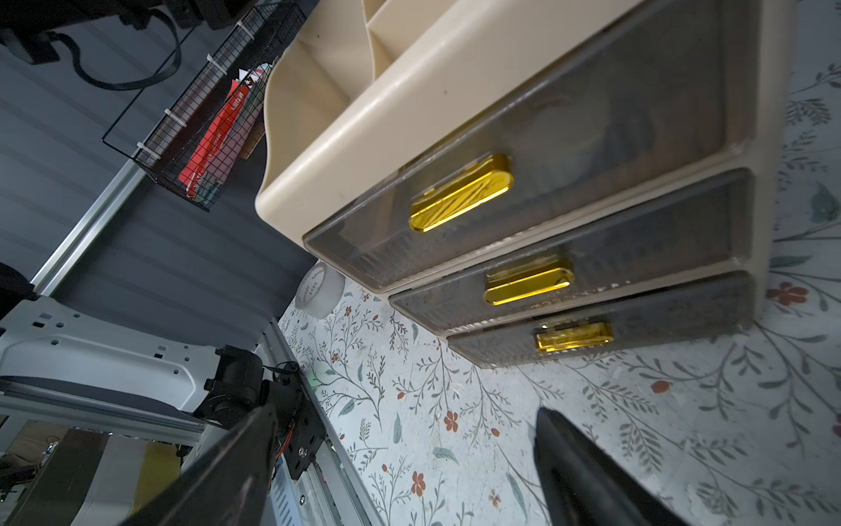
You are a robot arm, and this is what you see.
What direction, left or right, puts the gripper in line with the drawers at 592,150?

Right.

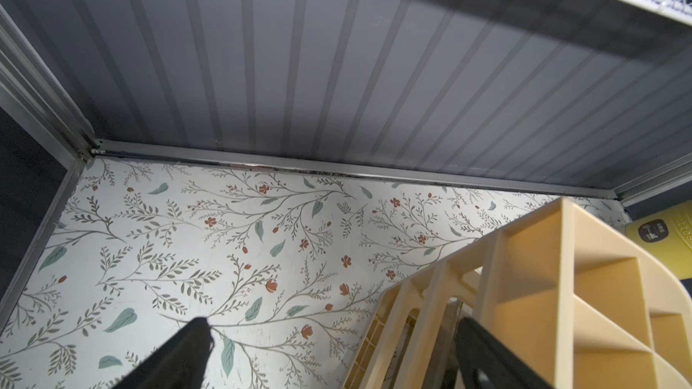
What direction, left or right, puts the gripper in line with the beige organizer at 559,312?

Right.

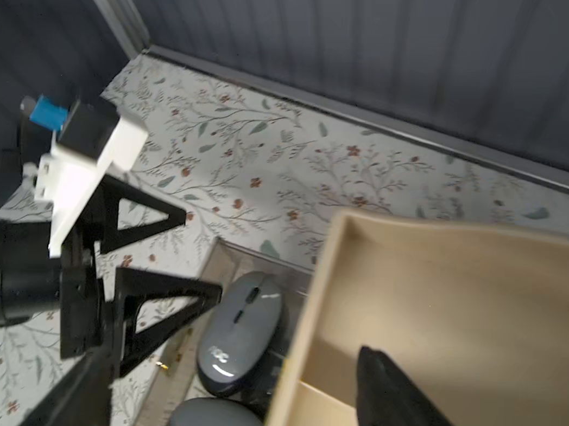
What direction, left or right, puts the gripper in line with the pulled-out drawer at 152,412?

Left.

